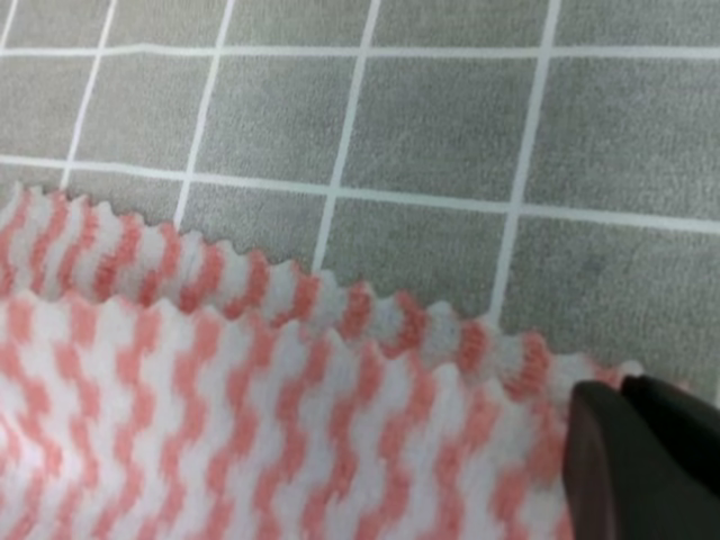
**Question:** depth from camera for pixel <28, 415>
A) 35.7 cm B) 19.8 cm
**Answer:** B

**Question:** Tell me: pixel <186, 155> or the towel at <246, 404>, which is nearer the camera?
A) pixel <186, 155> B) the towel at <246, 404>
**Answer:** B

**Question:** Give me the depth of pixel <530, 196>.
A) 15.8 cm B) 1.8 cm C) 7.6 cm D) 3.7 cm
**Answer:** A

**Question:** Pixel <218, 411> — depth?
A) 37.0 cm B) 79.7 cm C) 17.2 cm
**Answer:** C

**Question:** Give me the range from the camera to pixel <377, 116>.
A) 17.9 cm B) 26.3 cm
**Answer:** A

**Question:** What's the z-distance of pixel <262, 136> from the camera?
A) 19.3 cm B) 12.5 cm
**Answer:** A

